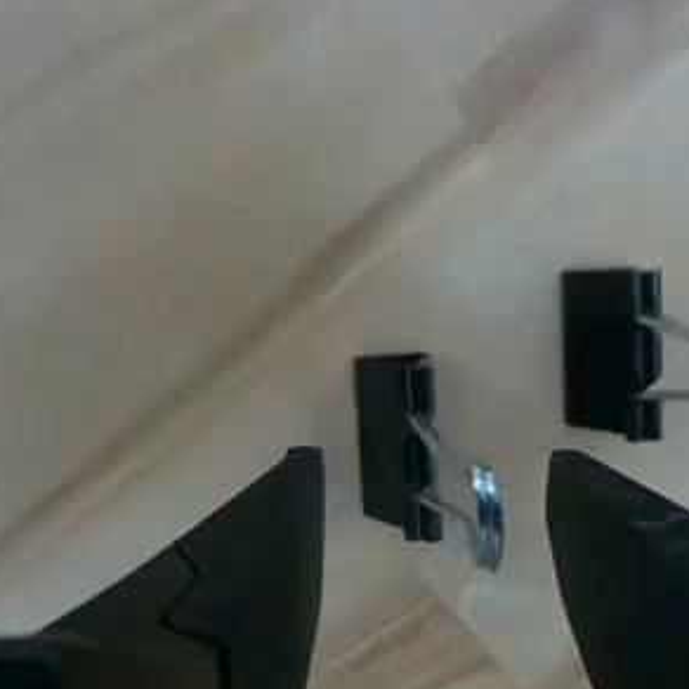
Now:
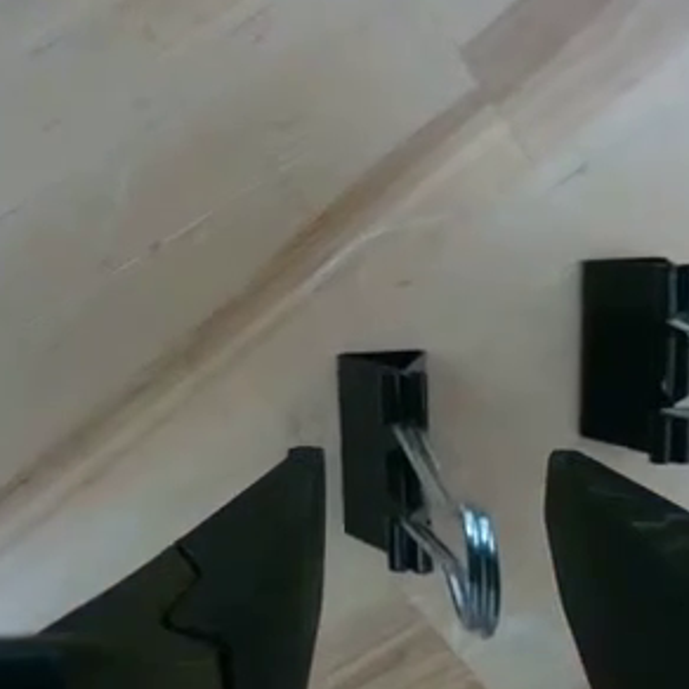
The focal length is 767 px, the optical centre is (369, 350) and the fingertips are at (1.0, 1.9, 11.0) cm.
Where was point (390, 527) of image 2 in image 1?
[404, 506]
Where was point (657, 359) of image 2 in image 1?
[628, 352]
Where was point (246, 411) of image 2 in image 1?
[277, 409]
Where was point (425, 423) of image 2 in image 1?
[433, 411]
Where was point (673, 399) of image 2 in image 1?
[643, 386]
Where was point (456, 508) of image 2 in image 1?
[465, 467]
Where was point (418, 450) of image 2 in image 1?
[429, 431]
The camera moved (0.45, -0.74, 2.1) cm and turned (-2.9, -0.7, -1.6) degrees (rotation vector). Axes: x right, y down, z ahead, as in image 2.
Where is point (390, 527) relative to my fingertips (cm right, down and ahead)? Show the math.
Same point in image 1: (404, 506)
Lens distortion: small
Without the rotation = (404, 506) rotated by (2.9, 0.7, 1.6) degrees = (409, 467)
Disparity in y = 467 - 527 = -60 px
Pixels from centre = 467 - 350 = 117 px
Depth = (focal length * move down - pixels from centre * move ahead) / disparity = (767 * (-0.74) - 117 * 2.1) / (-60) = (-567.58 - 245.7) / (-60) = -813.28 / (-60) = 13.6 cm
Right of the camera = (x - centre x) * depth / focal length = (390 - 369) * 13.6 / 767 = 0.4 cm
Down from the camera = (y - centre y) * depth / focal length = (527 - 350) * 13.6 / 767 = 3.1 cm
From the fingertips = (right, down, depth) - fingertips = (0.4, 3.1, 13.6) - (1.0, 1.9, 11.0) = (-0.6, 1.2, 2.6) cm
Is that point where the fingertips would close? no
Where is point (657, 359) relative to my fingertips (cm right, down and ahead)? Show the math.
Same point in image 1: (628, 352)
Lens distortion: small
Without the rotation = (628, 352) rotated by (2.9, 0.7, 1.6) degrees = (639, 320)
Disparity in y = 320 - 359 = -39 px
Pixels from centre = 320 - 350 = -30 px
Depth = (focal length * move down - pixels from centre * move ahead) / disparity = (767 * (-0.74) - (-30) * 2.1) / (-39) = (-567.58 - (-63)) / (-39) = -504.58 / (-39) = 12.9 cm
Right of the camera = (x - centre x) * depth / focal length = (657 - 369) * 12.9 / 767 = 4.8 cm
Down from the camera = (y - centre y) * depth / focal length = (359 - 350) * 12.9 / 767 = 0.2 cm
From the fingertips = (right, down, depth) - fingertips = (4.8, 0.2, 12.9) - (1.0, 1.9, 11.0) = (3.8, -1.7, 1.9) cm
Is that point where the fingertips would close? no
